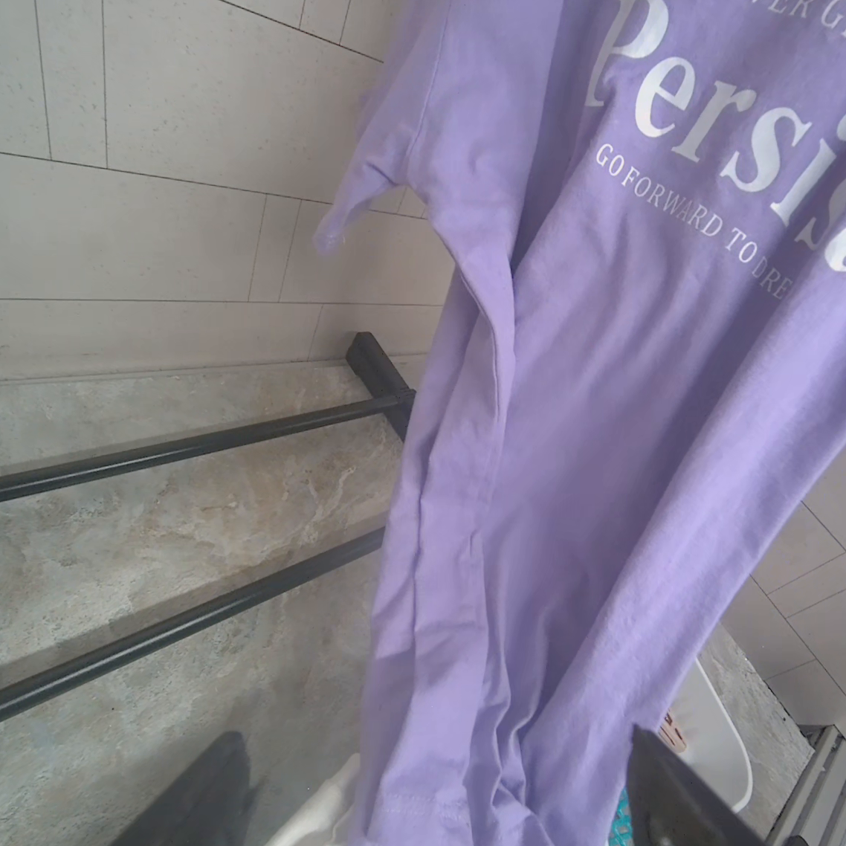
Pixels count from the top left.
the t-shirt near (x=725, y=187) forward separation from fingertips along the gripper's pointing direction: 8 inches
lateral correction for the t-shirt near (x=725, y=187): right
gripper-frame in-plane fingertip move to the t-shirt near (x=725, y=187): 5 inches to the right, 4 inches up
